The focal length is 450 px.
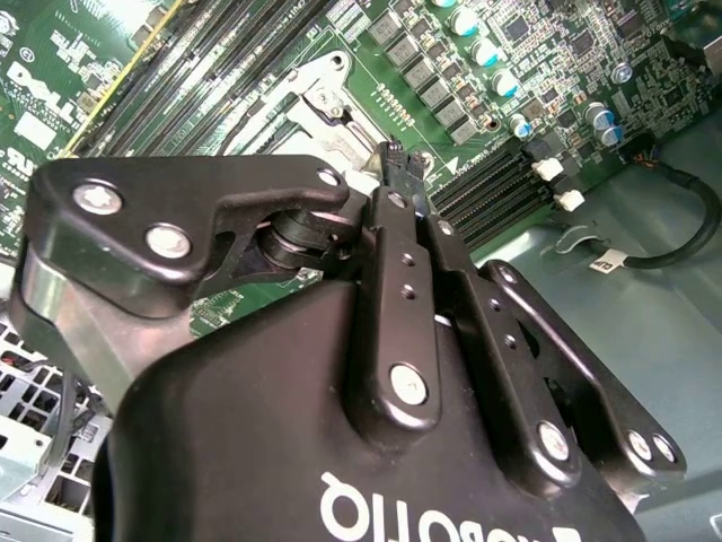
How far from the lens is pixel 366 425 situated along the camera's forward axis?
6.5 centimetres

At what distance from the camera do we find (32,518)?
0.24 meters

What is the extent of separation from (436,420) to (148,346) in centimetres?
4.6

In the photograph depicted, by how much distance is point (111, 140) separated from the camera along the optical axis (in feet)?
0.61

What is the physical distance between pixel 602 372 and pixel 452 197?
0.385 feet

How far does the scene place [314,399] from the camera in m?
0.07

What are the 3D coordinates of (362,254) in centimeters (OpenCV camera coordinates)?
(0.1, -0.4, 10.9)

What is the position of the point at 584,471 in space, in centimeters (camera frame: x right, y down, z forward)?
(4.2, 3.8, 8.3)

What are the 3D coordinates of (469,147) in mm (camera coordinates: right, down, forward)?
(49, -53, 195)

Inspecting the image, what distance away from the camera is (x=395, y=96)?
181mm

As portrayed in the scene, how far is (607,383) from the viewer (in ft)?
0.34

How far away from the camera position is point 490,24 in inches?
6.49

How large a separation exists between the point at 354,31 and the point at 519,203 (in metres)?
0.10

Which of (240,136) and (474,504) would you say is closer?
(474,504)

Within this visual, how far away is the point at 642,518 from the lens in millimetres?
121

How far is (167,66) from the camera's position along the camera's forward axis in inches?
6.70

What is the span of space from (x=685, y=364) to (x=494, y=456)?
0.341 ft

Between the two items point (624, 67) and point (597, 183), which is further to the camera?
point (597, 183)

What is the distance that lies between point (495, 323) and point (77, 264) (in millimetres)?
79

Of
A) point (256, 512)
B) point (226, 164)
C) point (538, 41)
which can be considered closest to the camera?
point (256, 512)

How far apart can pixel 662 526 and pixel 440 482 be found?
9.3cm

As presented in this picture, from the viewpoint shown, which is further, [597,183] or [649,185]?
[597,183]

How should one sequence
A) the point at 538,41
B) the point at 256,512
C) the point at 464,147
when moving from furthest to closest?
the point at 464,147 > the point at 538,41 > the point at 256,512
